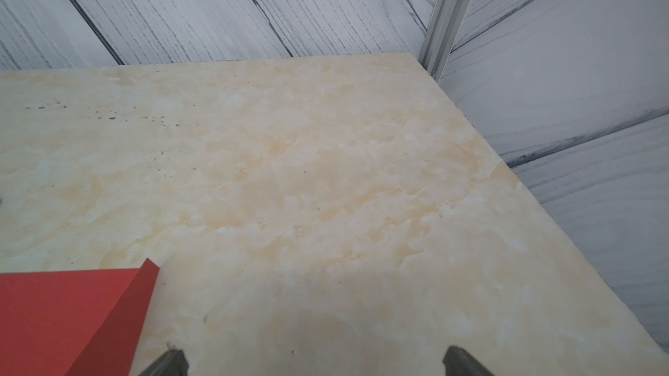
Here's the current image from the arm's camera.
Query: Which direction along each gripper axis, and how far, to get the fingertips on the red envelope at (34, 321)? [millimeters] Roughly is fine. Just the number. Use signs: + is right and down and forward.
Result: -152, 29, 38
